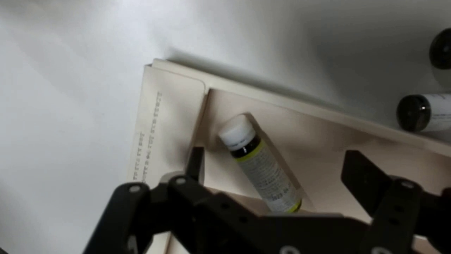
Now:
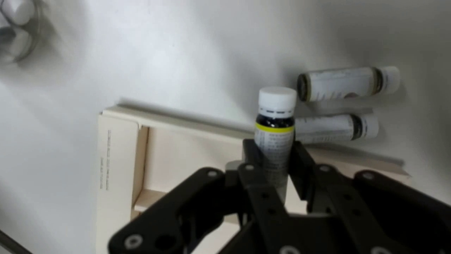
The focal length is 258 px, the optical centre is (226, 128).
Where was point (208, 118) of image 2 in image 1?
[292, 87]
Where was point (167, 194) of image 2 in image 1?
on the gripper
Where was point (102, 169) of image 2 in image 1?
[140, 150]
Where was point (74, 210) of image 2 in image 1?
[85, 208]
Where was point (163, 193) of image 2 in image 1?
[213, 190]
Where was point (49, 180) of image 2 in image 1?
[55, 166]
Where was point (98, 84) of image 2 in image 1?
[141, 26]
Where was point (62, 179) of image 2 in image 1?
[74, 164]
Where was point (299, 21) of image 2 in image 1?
out of view
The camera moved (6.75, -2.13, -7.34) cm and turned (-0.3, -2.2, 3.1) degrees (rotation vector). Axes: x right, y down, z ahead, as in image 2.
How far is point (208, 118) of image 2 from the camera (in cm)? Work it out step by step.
In image 1: (292, 87)
Lens distortion: small
With the camera's turn undone = (292, 87) rotated by (0.3, 2.2, -3.1) degrees = (300, 81)
Shift in x = 300 - 208 = 92 px
Pixels from centre = 300 - 226 = 74 px
Depth = (focal length * move right - pixels from centre * move ahead) / shift = (258 * 6.75 - 74 * (-7.34)) / 92 = (1741.5 - (-543.16)) / 92 = 2284.66 / 92 = 24.8 cm
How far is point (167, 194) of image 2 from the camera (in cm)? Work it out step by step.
In image 1: it moves with the camera, so can't triangulate
Estimated depth ~ 10.4 cm
